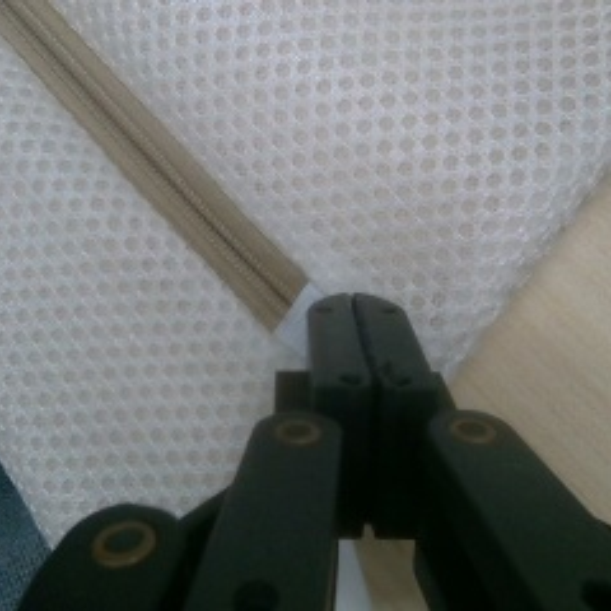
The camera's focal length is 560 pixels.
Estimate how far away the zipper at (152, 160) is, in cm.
10.1
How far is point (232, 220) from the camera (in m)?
0.098
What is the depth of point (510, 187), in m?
0.088
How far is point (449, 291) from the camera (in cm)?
9.0
